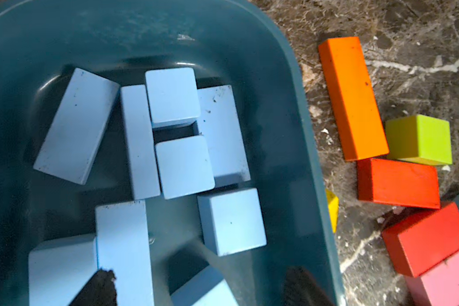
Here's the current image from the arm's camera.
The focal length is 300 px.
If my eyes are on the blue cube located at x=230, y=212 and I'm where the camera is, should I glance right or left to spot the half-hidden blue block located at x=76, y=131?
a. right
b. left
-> b. left
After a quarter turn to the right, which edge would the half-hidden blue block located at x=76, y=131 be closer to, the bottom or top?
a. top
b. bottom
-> a. top
